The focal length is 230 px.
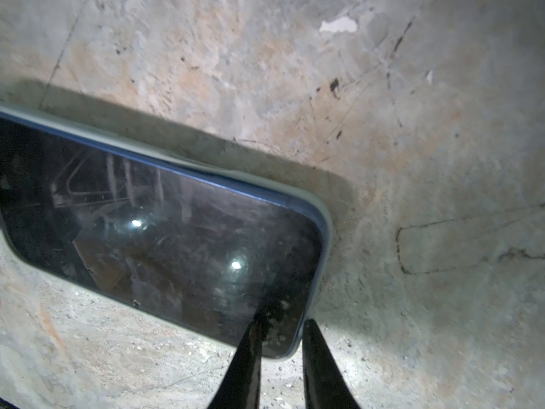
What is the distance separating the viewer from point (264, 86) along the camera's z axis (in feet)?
0.27

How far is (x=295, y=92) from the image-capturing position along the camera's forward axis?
3.11 inches

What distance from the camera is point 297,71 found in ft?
0.25

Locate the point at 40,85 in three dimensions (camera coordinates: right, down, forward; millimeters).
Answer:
(-99, -48, 101)

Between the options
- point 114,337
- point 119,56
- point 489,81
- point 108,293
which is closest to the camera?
point 489,81

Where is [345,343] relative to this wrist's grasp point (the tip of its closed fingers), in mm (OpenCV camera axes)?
(30, 8, 7)

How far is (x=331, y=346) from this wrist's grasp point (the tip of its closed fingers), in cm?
2.8

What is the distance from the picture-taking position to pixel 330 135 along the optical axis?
8.0 centimetres

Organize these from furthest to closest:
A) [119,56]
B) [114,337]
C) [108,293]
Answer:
[114,337] → [108,293] → [119,56]

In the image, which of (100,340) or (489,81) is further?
(100,340)

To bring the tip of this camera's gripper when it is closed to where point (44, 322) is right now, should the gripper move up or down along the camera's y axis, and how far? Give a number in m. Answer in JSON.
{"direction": "down", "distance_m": 0.018}

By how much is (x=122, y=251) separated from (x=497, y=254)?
144 millimetres

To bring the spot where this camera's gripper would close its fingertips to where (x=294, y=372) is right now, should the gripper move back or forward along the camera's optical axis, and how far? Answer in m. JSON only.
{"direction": "forward", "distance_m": 0.018}

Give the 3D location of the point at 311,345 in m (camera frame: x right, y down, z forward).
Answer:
(0.014, 0.046, 0.080)

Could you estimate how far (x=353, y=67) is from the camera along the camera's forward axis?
73mm

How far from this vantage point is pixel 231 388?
0.212ft

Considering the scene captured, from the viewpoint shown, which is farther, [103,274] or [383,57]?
[103,274]

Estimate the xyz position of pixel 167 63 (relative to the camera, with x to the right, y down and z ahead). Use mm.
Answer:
(-39, -49, 86)

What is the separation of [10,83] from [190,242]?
10.5cm

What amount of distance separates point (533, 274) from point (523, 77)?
0.202 ft

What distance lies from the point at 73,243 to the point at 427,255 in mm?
148

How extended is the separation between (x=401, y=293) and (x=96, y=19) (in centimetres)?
15.3

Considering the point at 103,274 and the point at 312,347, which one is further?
the point at 103,274

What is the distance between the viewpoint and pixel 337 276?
3.69 inches

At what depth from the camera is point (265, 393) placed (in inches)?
4.77

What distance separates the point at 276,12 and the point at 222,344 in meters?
0.12

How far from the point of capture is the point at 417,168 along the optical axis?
0.251 ft
